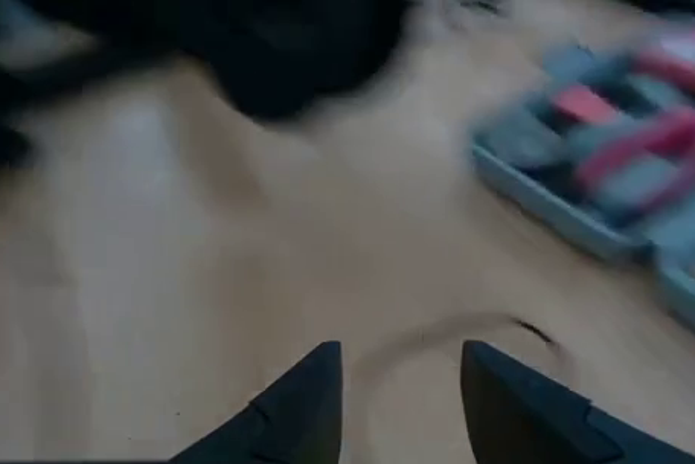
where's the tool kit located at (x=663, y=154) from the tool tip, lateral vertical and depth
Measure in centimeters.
right by 15.9 centimeters / up by 2.4 centimeters / forward by 18.0 centimeters

